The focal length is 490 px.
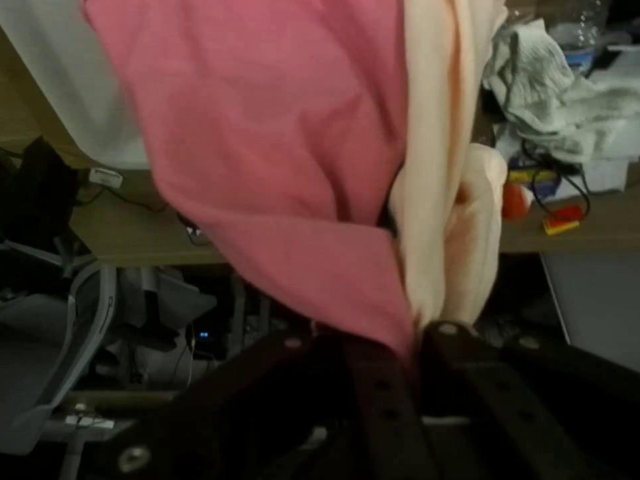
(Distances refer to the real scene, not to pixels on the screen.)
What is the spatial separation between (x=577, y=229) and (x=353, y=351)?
1183 mm

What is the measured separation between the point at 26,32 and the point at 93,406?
8.516 ft

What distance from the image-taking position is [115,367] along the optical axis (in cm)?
243.2

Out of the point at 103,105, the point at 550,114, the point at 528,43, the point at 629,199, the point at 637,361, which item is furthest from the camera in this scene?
the point at 637,361

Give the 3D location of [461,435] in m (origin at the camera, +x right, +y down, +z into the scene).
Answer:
(0.026, 0.037, 0.094)

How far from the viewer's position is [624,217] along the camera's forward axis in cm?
111.3

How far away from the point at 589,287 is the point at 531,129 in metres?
0.73

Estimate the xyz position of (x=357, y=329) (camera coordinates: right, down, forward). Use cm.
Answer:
(1.0, 2.3, 12.6)

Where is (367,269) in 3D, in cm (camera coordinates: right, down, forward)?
(1.2, 0.7, 12.6)

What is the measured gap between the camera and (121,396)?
2458 millimetres

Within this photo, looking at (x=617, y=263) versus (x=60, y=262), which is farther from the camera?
(x=60, y=262)

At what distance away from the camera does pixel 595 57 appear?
71.1cm

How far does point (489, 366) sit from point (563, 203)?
1069mm

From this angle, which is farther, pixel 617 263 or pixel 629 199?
pixel 617 263

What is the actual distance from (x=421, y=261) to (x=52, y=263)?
2.67 metres

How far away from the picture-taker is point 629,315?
1.34 metres

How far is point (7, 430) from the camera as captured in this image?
2.04 meters

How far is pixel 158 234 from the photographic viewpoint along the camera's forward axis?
1.14 meters

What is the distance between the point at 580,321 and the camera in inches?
52.40

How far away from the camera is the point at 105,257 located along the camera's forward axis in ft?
4.04

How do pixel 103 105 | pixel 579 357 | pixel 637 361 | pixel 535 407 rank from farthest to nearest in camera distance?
pixel 637 361
pixel 103 105
pixel 579 357
pixel 535 407

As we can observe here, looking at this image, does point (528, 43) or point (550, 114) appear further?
point (550, 114)

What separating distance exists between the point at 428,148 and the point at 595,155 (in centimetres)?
92.0
